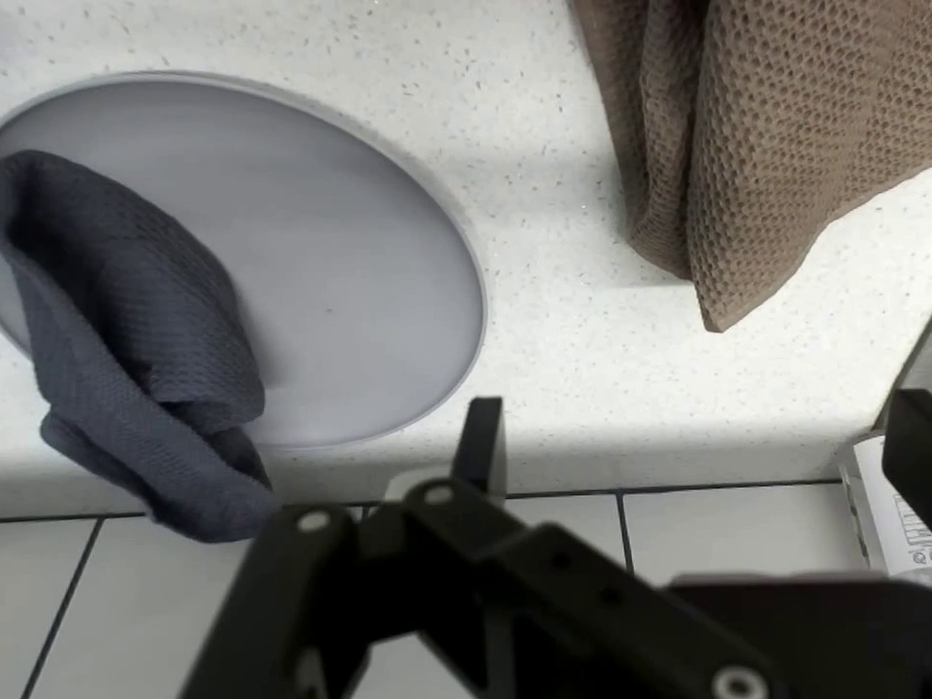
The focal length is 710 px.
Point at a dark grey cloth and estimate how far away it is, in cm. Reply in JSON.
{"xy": [140, 320], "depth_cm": 34.9}
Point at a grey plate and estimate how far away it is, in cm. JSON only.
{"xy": [352, 261], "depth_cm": 38.6}
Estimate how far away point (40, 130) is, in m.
0.32
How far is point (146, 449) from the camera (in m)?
0.38
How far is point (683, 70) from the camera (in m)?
0.29
